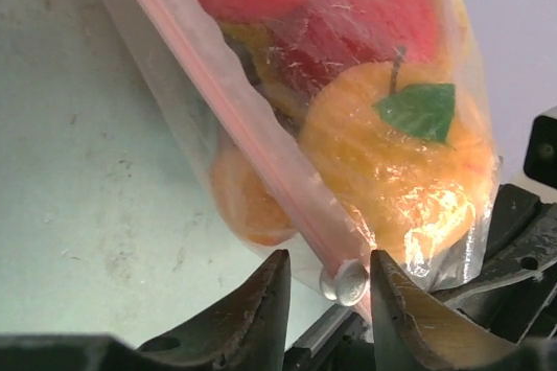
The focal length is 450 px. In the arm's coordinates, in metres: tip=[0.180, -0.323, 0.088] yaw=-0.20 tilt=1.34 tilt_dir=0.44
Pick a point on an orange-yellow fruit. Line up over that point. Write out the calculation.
Orange-yellow fruit: at (412, 184)
Going straight down, the gripper lands at: (118, 237)
Gap right in the image ≈ 0.017 m
Gap up in the image ≈ 0.024 m
Image right, in the arm's axes = (cos(yaw), sin(yaw)) = (cos(-0.20), sin(-0.20)) = (0.980, -0.199)
Image up, in the arm's axes = (-sin(yaw), cos(yaw)) = (0.199, 0.980)
Move = gap right × image right + gap up × image up = 0.017 × (0.980, -0.199) + 0.024 × (0.199, 0.980) = (0.021, 0.020) m
Goal = tip + move = (0.180, -0.323) + (0.021, 0.020) = (0.201, -0.303) m
Distance to move = √(0.021² + 0.020²) = 0.029 m
Already lined up (within 0.02 m)? 0.029 ≥ 0.02, so no
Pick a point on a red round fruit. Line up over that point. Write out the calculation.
Red round fruit: at (368, 15)
Going straight down, the gripper lands at: (118, 237)
Gap right in the image ≈ 0.029 m
Gap up in the image ≈ 0.080 m
Image right, in the arm's axes = (cos(yaw), sin(yaw)) = (cos(-0.20), sin(-0.20)) = (0.980, -0.199)
Image up, in the arm's axes = (-sin(yaw), cos(yaw)) = (0.199, 0.980)
Move = gap right × image right + gap up × image up = 0.029 × (0.980, -0.199) + 0.080 × (0.199, 0.980) = (0.044, 0.073) m
Goal = tip + move = (0.180, -0.323) + (0.044, 0.073) = (0.224, -0.250) m
Distance to move = √(0.044² + 0.073²) = 0.085 m
Already lined up (within 0.02 m)? 0.085 ≥ 0.02, so no
